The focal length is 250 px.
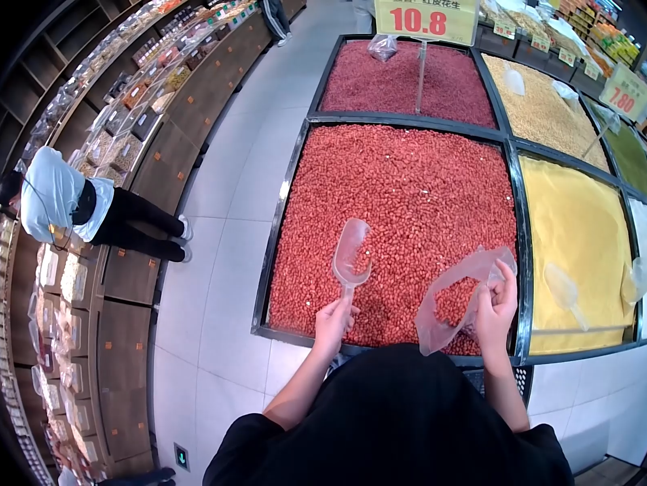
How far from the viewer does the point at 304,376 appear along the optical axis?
1.464 feet

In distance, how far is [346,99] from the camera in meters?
0.90

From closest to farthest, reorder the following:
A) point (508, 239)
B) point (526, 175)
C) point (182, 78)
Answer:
point (508, 239) → point (526, 175) → point (182, 78)

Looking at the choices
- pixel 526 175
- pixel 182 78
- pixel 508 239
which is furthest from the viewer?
pixel 182 78

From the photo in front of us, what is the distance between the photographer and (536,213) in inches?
23.77

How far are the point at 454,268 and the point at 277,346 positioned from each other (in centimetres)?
129.9

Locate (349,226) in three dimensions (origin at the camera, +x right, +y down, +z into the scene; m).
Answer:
(0.071, -0.044, 0.673)

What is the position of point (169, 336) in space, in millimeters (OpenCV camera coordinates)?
(-1223, 706, 1581)

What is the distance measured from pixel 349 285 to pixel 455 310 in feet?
0.90

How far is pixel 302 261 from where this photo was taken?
0.74 meters

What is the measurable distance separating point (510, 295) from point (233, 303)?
1.61 metres

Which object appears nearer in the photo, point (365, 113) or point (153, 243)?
point (365, 113)

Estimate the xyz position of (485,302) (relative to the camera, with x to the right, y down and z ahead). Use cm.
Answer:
(26.6, 9.8, 34.0)

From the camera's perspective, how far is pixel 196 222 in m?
1.84

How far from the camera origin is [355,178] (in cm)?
71.0

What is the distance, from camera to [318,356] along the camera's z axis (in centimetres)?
46.4

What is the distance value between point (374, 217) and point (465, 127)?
526 mm

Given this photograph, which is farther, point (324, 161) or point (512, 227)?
point (324, 161)

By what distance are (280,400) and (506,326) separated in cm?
44.8

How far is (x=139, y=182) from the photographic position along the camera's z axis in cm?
135.2

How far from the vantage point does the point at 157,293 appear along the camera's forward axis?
1.68 m

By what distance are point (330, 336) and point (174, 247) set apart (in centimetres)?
167.3

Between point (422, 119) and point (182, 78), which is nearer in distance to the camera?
point (422, 119)
